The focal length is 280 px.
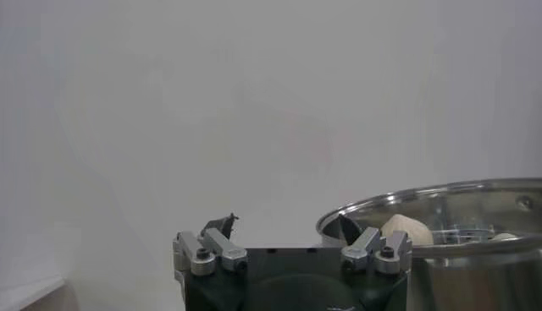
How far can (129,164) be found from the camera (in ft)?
2.18

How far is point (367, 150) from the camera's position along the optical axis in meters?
0.70

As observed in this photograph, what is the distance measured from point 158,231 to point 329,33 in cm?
64.4

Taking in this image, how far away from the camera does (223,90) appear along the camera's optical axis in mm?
678

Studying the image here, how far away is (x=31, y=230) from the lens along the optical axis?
2.136 ft

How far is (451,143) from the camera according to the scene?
28.19 inches

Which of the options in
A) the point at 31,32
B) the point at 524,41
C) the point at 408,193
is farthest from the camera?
the point at 524,41

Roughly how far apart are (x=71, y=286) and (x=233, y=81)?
0.63 m

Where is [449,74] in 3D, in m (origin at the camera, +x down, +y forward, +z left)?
(-0.213, 0.717, -0.459)

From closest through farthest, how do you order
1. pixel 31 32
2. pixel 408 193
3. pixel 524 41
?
pixel 408 193 → pixel 31 32 → pixel 524 41

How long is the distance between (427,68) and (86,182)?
892 mm

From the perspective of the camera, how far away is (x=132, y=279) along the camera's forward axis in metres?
0.67

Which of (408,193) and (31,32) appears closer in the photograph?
(408,193)

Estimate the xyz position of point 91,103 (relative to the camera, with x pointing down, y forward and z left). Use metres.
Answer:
(-0.127, 0.657, 0.429)

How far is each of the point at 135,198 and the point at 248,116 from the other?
0.34 meters

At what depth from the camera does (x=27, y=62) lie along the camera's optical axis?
645 millimetres

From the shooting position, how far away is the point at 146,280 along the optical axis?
67.1 centimetres

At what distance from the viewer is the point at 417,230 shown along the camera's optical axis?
396mm

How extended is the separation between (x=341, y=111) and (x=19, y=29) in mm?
786

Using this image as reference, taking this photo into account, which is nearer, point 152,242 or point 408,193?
point 408,193

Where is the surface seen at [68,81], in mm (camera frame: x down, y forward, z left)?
(-178, 652, 483)

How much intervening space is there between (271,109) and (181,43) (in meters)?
0.27

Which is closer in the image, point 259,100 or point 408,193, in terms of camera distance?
point 408,193
